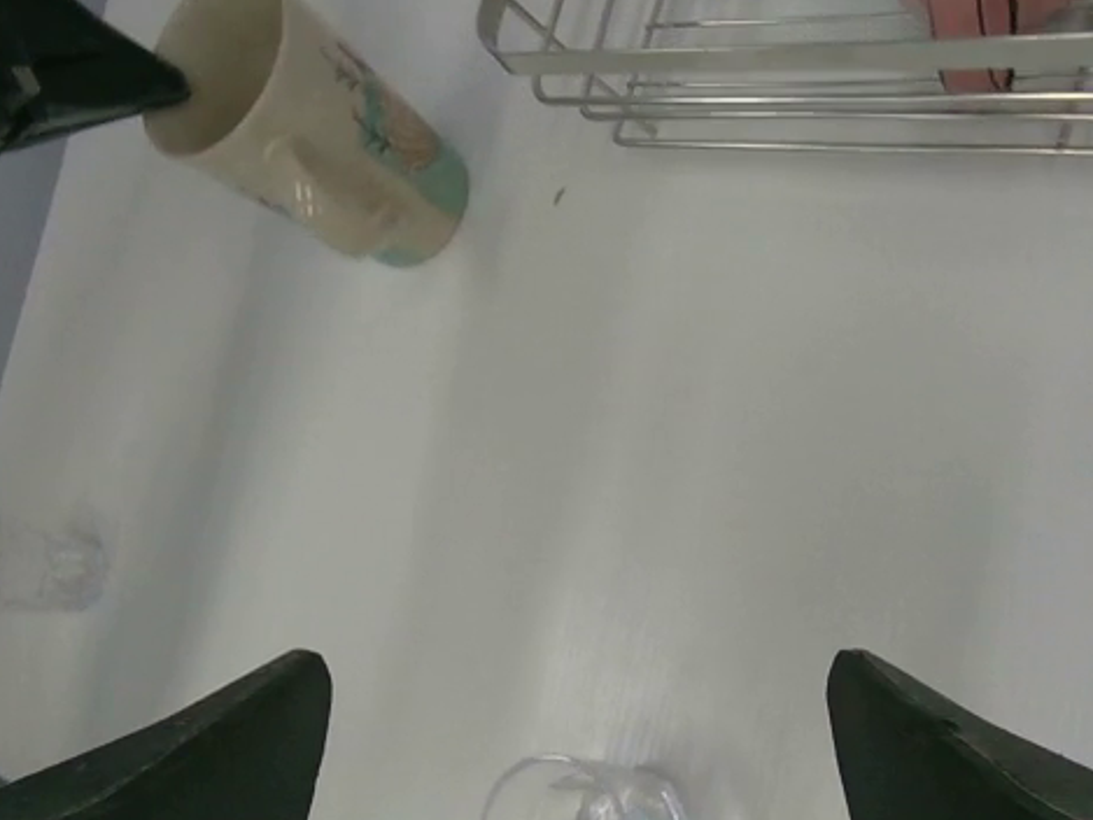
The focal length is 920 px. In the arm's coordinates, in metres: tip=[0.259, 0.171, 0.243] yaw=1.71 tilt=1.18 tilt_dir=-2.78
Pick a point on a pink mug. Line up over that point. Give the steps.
Pink mug: pixel (963, 8)
Spot straight below the gripper: (873, 727)
Gap right in the picture ≈ 0.065 m
Gap up in the picture ≈ 0.224 m
Picture right, in the arm's axes = (cos(yaw), sin(yaw)) = (cos(1.71), sin(1.71)) = (-0.139, 0.990)
Picture up, in the arm's axes = (-sin(yaw), cos(yaw)) = (-0.990, -0.139)
Move = gap right * picture right + gap up * picture up = 0.065 * (-0.139, 0.990) + 0.224 * (-0.990, -0.139) = (-0.231, 0.033) m
Goal = tip + move = (0.259, 0.171) + (-0.231, 0.033) = (0.028, 0.204) m
Distance to move = sqrt((-0.231)^2 + 0.033^2) = 0.233 m
Already lined up (within 0.02 m)? 0.233 >= 0.02, so no
